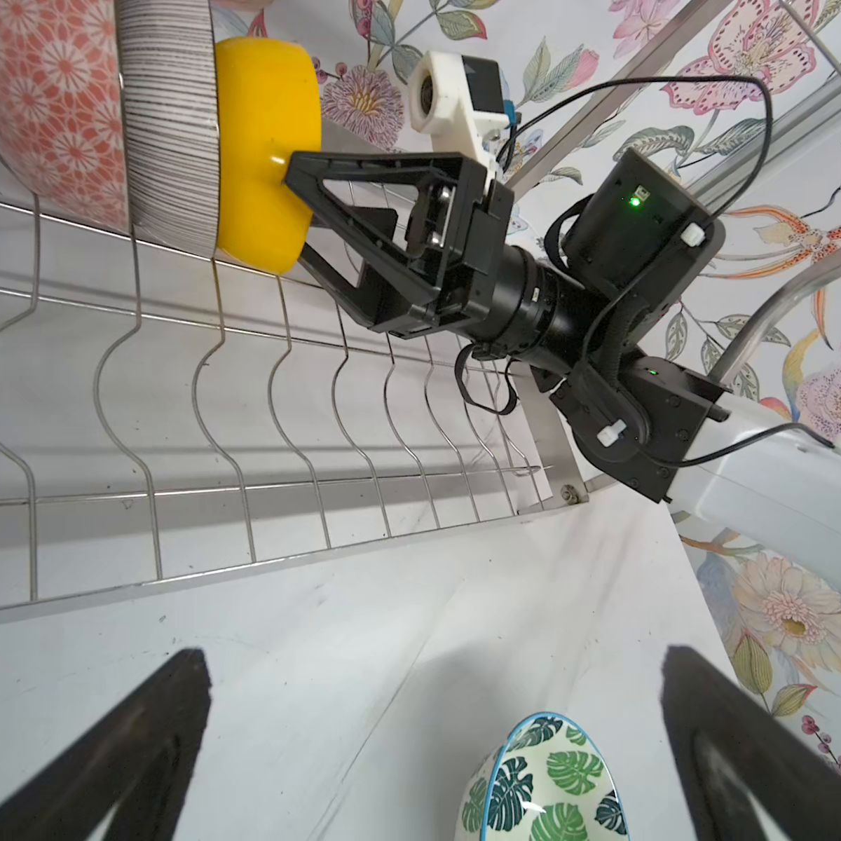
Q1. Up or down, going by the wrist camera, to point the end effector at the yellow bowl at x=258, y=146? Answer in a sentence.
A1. Shift up.

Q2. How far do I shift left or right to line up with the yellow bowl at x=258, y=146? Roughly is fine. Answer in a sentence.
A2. It comes to 8 cm left.

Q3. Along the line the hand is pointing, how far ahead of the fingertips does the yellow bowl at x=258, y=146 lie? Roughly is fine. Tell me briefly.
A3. 18 cm from the fingertips.

